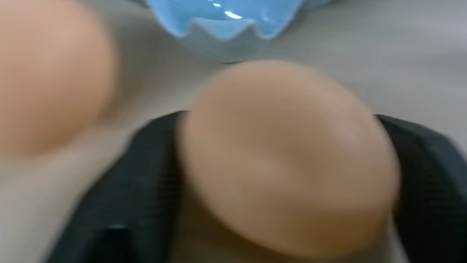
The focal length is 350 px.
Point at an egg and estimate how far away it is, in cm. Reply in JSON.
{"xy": [287, 158], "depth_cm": 6.5}
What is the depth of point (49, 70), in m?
0.080
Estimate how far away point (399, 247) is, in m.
0.078
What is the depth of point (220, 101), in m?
0.073
